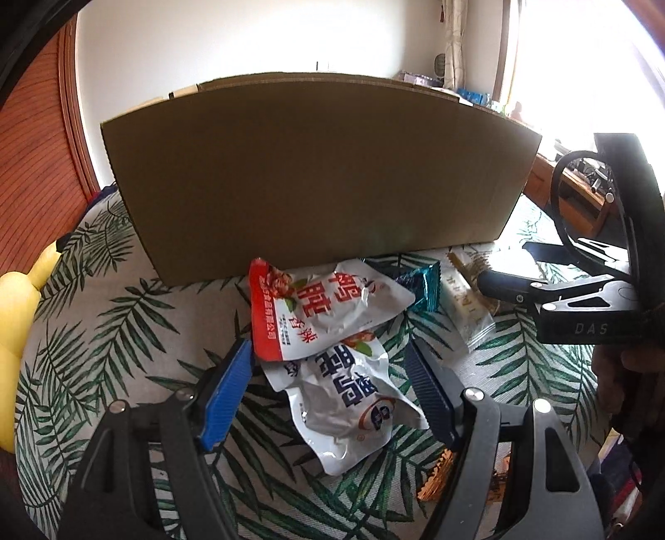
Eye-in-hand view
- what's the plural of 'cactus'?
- Both 'cacti' and 'cactuses' are accepted.
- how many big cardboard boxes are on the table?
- There is one.
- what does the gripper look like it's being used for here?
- It looks like it's being used to pick up small wrapped snacks, perhaps to sort or pack them.
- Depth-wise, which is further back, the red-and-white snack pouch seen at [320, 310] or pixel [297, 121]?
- the red-and-white snack pouch seen at [320, 310]
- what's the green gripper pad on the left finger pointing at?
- The left finger's pad is blue, not green, and it points toward the snack packets.
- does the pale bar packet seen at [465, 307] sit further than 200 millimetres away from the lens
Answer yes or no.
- no
